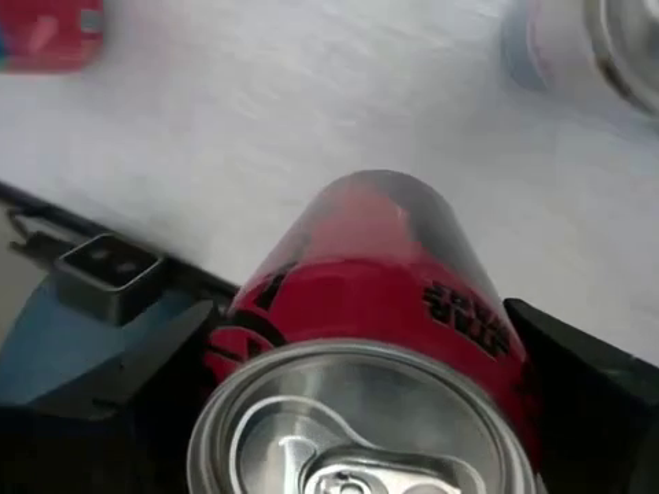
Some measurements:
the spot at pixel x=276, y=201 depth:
0.255 metres
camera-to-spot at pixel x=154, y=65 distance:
0.242 metres
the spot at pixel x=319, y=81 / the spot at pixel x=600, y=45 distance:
0.162 metres
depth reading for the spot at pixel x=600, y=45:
0.079 metres
